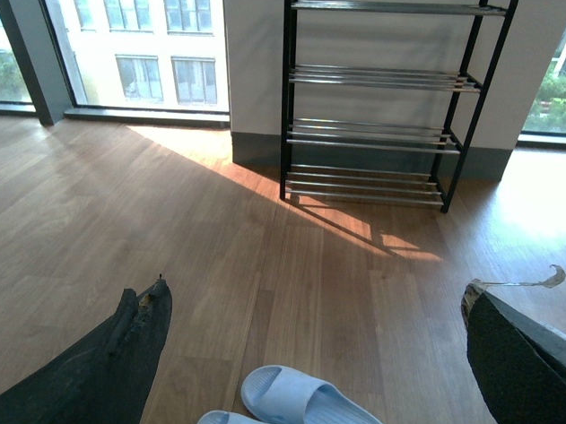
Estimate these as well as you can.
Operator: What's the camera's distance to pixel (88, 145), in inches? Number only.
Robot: 56
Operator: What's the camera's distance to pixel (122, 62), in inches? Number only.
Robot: 64
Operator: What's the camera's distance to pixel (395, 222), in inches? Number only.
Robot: 39
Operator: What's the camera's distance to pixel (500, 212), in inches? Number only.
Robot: 41
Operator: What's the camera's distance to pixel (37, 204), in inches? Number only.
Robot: 41
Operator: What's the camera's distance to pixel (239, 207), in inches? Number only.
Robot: 41
